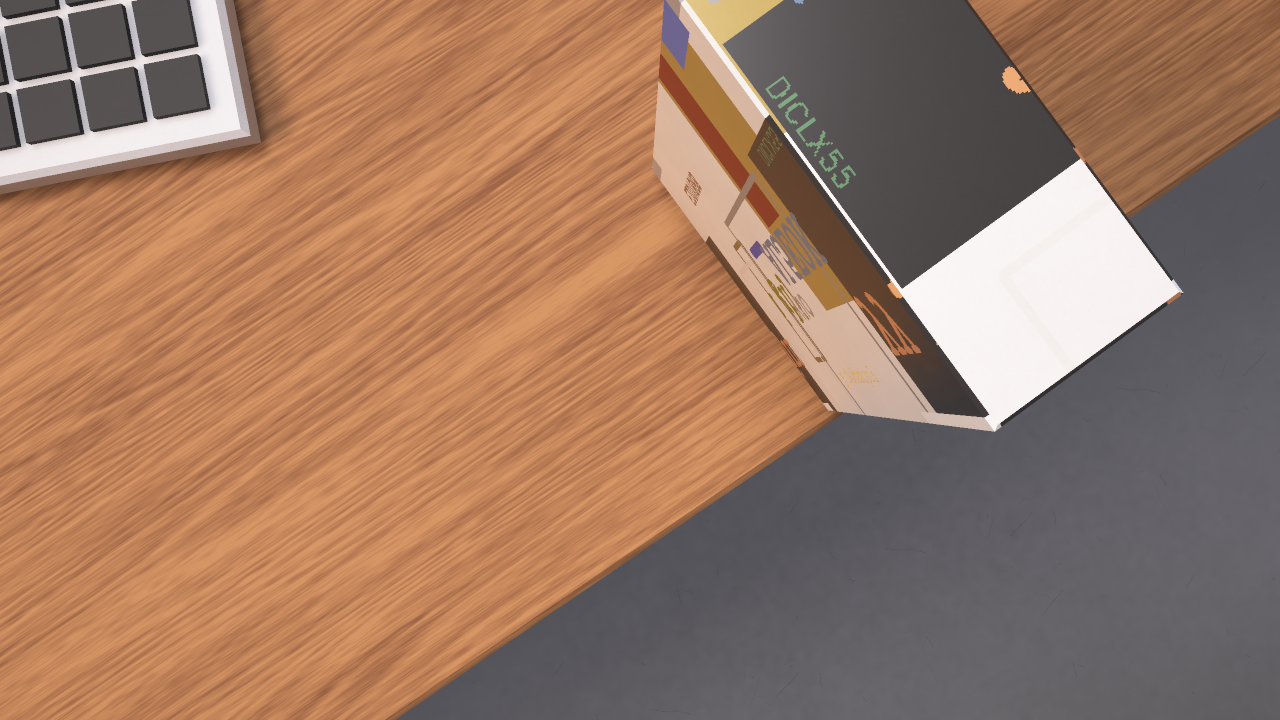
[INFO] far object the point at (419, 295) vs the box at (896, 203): the point at (419, 295)
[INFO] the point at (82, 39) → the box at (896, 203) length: 26.7 cm
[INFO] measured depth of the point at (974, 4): 37.0 cm
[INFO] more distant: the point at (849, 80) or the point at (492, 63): the point at (492, 63)
